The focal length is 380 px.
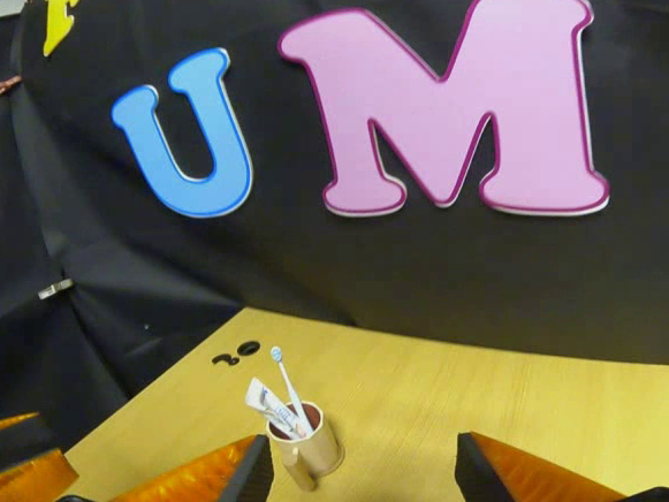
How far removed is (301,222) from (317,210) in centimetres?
4.6

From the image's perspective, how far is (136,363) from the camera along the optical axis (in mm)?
963

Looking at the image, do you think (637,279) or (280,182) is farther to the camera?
(280,182)

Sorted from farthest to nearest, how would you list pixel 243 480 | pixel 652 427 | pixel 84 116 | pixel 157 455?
pixel 84 116
pixel 157 455
pixel 652 427
pixel 243 480

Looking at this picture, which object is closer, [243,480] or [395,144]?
[243,480]

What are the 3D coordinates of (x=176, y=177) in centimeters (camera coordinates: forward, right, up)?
(62.3, -28.7, 15.5)

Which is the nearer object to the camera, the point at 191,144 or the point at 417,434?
the point at 417,434

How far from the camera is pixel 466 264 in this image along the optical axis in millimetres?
490

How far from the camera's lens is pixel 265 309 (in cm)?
88.9

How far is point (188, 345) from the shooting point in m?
1.011

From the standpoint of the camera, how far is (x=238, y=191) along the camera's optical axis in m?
0.584

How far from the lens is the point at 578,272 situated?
0.411 m

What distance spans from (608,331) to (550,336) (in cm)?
9.8

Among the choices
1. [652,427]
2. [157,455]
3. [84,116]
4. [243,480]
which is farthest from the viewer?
[84,116]

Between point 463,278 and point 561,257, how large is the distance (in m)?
0.148

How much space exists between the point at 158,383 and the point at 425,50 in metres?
0.839

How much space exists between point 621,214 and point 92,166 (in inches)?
39.06

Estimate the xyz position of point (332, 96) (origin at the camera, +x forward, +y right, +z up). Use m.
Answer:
(0.422, -0.005, 0.217)

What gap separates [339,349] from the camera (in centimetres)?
71.1

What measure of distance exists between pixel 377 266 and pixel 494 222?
0.208 m

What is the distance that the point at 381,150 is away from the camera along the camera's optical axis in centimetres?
43.9

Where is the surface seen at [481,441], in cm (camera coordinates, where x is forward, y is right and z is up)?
(11.6, 5.6, -8.2)

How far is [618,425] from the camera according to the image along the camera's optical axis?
35.6 centimetres
